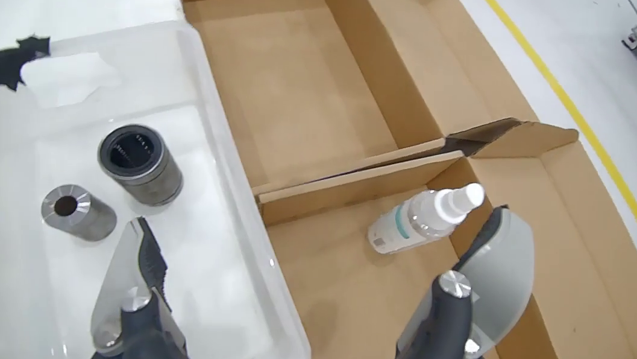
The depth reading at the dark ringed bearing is 23 centimeters.
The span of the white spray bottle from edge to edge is 4 centimeters.
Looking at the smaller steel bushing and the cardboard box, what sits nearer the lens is the smaller steel bushing.
